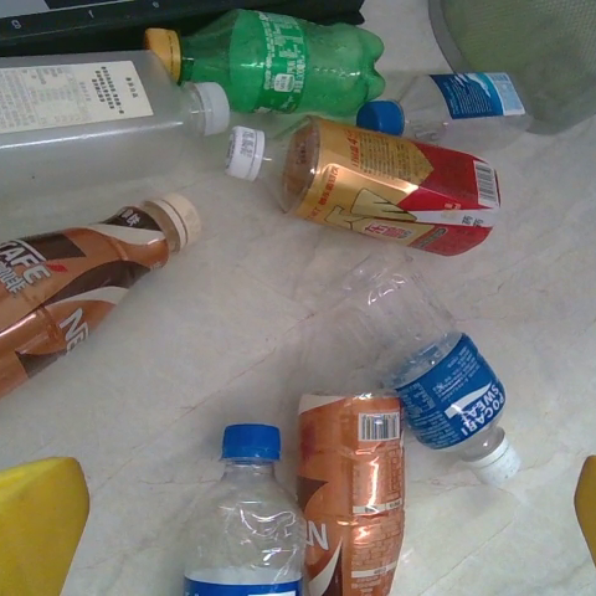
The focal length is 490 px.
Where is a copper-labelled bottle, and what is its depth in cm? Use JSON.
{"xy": [349, 491], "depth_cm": 23.7}
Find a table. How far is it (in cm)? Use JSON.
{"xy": [582, 312], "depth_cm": 43.9}
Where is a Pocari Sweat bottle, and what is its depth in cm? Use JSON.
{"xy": [446, 386], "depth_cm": 27.8}
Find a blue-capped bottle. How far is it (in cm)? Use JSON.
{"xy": [248, 509], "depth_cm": 22.4}
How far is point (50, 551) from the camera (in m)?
0.082
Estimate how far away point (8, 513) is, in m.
0.072
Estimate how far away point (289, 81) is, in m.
0.309
